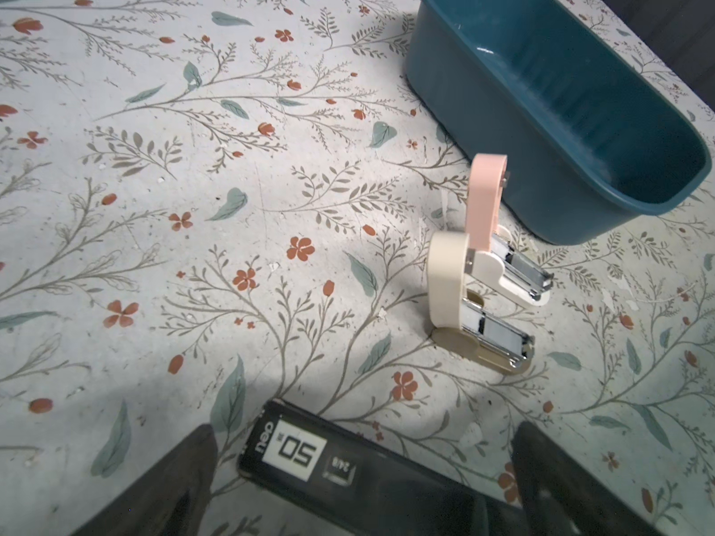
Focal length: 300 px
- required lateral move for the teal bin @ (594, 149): Right.
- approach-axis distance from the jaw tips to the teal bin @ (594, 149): 0.251 m.
